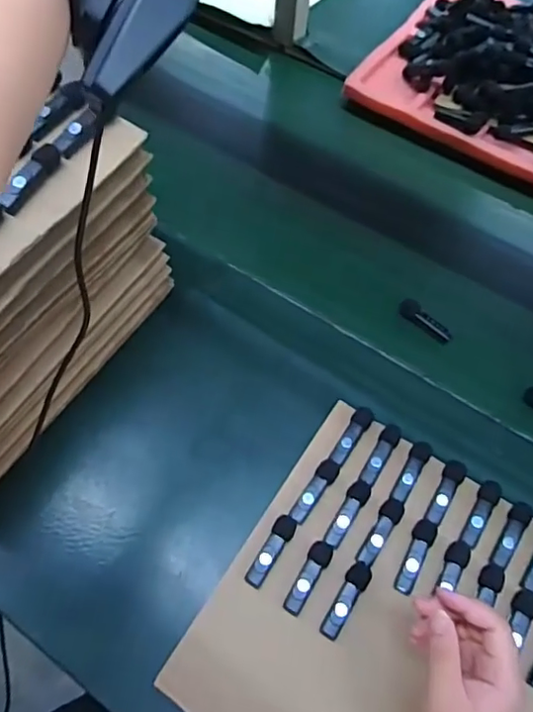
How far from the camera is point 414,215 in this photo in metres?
0.894

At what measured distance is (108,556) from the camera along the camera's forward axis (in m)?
0.503

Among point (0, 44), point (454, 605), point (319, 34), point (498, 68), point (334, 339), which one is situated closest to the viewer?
point (0, 44)

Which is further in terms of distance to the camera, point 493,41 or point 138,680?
point 493,41

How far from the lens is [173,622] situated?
0.481 meters

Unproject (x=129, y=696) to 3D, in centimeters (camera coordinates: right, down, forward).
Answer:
(-10.8, 26.7, 44.5)

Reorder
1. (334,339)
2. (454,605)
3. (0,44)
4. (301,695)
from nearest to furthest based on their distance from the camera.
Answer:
(0,44)
(454,605)
(301,695)
(334,339)

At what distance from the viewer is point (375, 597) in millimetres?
479

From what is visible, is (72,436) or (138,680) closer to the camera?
(138,680)

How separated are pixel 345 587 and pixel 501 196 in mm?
612

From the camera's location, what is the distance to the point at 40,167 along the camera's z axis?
0.439 meters

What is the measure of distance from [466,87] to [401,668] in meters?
0.735

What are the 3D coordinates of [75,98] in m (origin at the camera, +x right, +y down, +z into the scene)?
(-0.162, -0.218, 0.466)

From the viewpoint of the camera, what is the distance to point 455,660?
0.381 metres

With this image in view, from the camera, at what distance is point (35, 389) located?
50.6cm

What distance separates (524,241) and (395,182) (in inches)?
8.42

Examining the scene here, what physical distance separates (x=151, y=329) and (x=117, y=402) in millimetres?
90

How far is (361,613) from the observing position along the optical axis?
1.557 ft

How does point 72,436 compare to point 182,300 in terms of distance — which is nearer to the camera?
point 72,436

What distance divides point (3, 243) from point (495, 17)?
2.620 ft

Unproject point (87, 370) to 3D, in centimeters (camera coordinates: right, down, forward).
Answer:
(-17.8, 1.5, 55.4)

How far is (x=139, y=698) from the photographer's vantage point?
1.457 feet

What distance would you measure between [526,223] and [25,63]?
76.4 cm
